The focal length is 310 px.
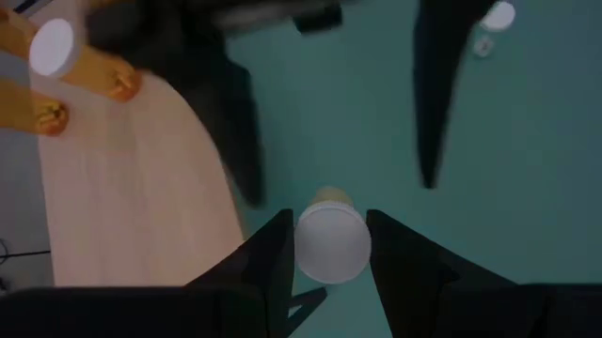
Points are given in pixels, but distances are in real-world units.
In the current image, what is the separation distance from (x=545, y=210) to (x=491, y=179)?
0.054 m

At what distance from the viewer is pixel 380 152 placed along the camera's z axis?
35.0cm

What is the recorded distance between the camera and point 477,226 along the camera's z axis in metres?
0.310

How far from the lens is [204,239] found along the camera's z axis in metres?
0.236

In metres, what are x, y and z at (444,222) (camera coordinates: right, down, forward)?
(0.148, 0.054, 0.319)

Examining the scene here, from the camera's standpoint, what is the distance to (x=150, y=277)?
24.7cm

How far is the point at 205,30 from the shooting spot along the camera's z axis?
131mm

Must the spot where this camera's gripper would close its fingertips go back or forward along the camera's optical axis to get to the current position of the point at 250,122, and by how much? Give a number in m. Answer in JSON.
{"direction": "forward", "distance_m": 0.043}

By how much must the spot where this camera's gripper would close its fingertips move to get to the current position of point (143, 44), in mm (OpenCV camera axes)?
(-71, -68, 6)

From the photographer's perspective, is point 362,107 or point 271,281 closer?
point 271,281

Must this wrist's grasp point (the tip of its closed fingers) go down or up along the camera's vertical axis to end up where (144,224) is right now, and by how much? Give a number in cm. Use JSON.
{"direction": "down", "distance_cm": 2.6}

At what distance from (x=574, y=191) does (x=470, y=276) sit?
0.321 metres

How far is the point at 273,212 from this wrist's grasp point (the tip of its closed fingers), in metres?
0.277

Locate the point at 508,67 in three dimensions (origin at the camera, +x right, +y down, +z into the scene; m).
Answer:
(0.218, -0.111, 0.321)

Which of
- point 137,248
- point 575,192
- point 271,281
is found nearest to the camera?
point 271,281

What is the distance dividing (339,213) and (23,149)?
6.785 feet

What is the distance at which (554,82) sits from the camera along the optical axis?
306 mm

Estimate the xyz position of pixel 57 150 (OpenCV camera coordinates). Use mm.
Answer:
(-246, -21, 301)

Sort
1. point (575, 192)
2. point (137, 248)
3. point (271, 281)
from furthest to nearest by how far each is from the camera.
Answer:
point (575, 192) > point (137, 248) > point (271, 281)

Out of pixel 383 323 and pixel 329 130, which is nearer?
pixel 383 323

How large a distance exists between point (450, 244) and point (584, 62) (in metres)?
0.225

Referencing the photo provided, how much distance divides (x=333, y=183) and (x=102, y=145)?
9.44 inches

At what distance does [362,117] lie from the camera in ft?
1.188

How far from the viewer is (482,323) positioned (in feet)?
0.155

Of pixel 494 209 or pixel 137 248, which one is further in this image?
pixel 494 209

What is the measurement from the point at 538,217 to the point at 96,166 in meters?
0.426

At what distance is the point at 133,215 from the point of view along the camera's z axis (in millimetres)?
261
